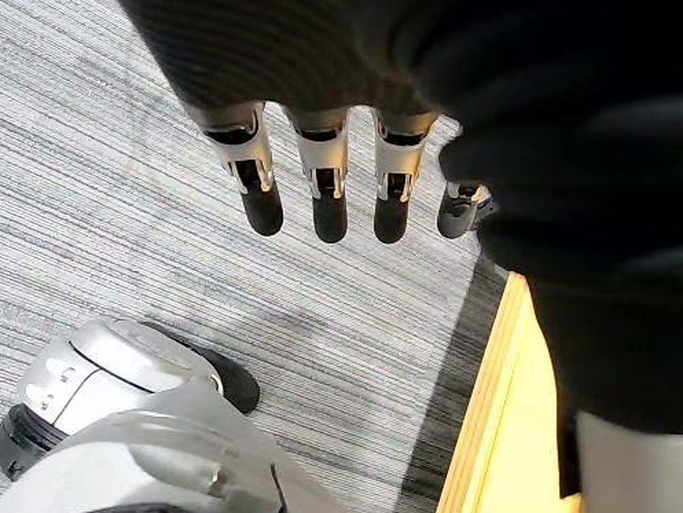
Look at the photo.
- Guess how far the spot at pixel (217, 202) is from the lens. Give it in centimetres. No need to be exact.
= 60
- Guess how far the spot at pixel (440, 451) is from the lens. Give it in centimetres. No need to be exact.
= 63
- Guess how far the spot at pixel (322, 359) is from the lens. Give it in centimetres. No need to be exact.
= 60
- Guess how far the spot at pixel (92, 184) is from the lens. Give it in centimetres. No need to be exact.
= 56
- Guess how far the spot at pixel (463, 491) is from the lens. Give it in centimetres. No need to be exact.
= 43
